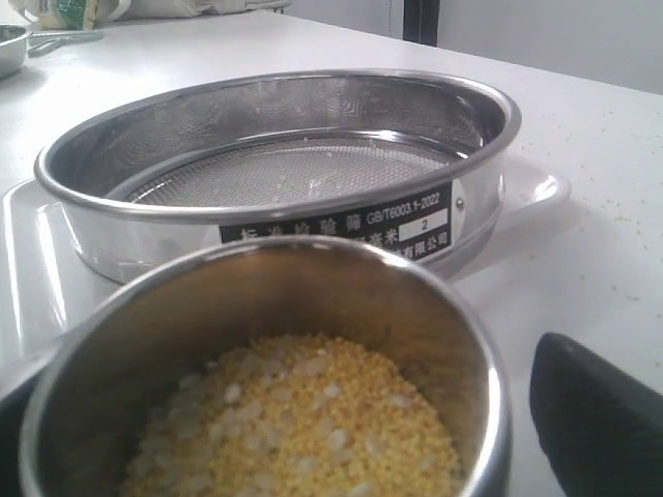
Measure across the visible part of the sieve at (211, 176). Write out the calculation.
Actual span ≈ 16.7 cm
Edge pixels: (39, 180), (501, 171)
Span in pixels = √((501 − 39)² + (180 − 171)²) = 462 px
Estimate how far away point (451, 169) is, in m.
0.162
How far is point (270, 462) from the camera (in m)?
0.097
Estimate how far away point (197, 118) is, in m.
0.317
